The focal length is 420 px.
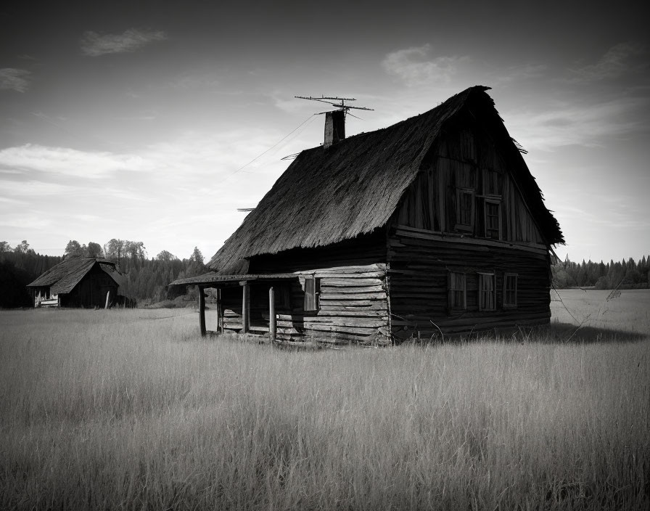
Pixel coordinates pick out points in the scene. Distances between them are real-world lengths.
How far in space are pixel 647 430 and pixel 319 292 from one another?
33.7 feet

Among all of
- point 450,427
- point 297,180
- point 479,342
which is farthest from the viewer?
point 297,180

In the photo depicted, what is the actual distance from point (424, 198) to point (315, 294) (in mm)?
4692

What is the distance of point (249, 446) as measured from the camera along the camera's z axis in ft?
14.4

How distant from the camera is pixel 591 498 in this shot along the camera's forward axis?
3.61 metres

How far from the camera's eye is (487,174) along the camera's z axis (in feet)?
48.8

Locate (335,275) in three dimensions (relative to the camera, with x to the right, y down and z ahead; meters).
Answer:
(0.34, 0.64, 13.50)

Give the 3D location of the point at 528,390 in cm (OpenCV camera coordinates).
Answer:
(293, 194, 603)

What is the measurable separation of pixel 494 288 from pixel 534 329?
2.90 m

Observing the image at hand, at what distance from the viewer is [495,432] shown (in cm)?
445

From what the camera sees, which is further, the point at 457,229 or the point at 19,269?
the point at 19,269

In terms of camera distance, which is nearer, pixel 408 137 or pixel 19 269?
pixel 408 137

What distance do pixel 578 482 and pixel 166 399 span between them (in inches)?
205

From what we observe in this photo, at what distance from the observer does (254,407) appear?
5.36 m

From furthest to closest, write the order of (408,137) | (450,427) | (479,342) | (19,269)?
(19,269), (408,137), (479,342), (450,427)

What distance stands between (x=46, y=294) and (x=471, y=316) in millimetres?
43646

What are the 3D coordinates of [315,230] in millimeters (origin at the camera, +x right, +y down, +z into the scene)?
(-319, -814, 13641)

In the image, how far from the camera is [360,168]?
15.0m

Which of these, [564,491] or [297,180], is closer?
[564,491]

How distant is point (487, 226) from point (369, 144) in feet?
17.7

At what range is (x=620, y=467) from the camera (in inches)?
154

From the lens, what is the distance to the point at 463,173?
555 inches

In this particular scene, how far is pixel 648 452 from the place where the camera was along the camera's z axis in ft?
13.5
